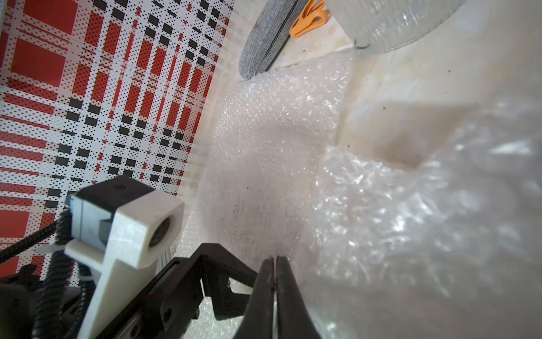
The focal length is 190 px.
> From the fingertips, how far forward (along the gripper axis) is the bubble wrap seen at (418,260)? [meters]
0.008 m
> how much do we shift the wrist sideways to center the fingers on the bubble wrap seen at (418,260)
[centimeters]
right: 7.8 cm
